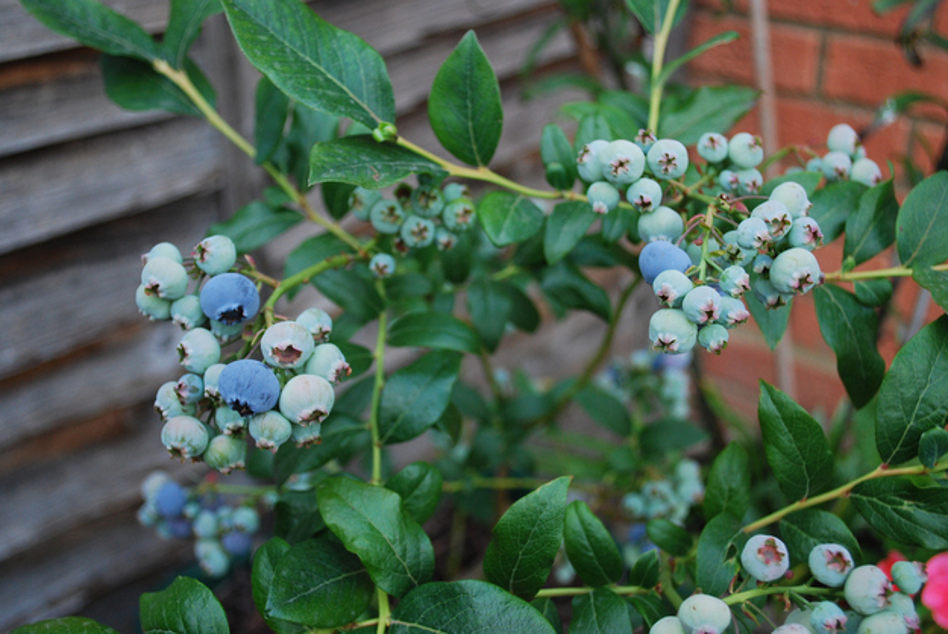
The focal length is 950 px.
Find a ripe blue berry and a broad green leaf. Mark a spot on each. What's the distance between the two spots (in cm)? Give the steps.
Ripe blue berry: at (229, 299), depth ≈ 23.2 cm
Broad green leaf: at (366, 163), depth ≈ 24.2 cm
Difference in the image plane ≈ 4.8 cm
Depth difference = 24.2 - 23.2 = 1.0 cm
Total distance = √(difference in the image plane² + depth difference²) = √(4.8² + 1.0²) = 4.9 cm
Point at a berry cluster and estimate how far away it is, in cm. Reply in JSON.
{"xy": [199, 522], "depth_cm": 36.2}
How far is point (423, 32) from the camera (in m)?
0.49
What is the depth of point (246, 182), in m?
0.45
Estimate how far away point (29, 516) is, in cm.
43.6
